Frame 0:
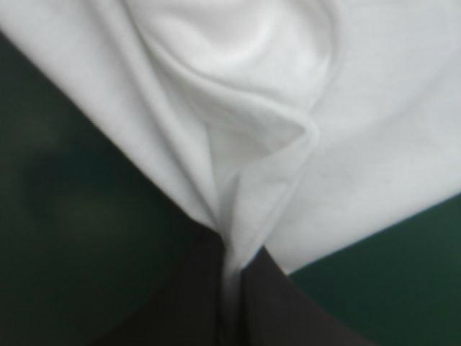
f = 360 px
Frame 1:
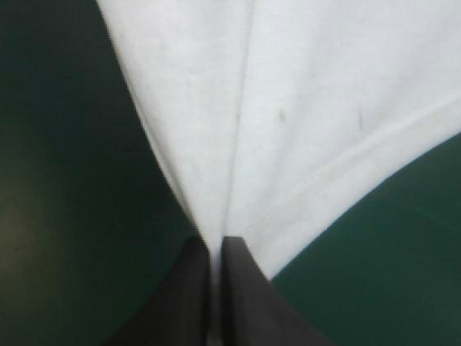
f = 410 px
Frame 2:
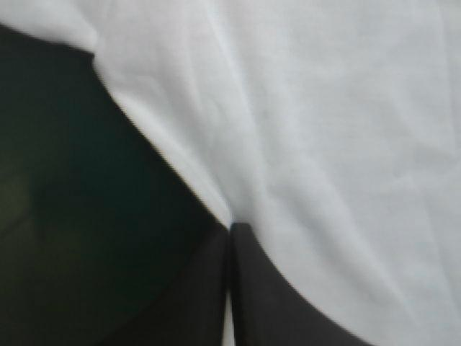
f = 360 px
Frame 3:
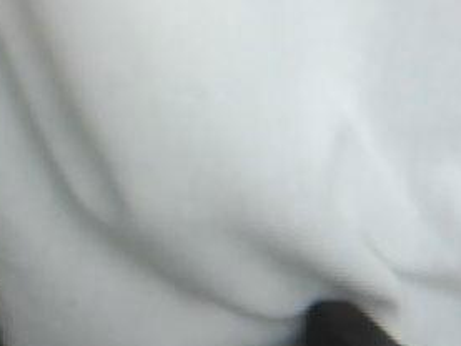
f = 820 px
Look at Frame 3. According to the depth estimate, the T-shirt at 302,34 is 0.109 meters from the camera.
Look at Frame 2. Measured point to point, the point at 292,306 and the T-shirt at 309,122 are 0.082 meters apart.
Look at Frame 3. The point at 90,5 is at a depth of 0.096 meters.
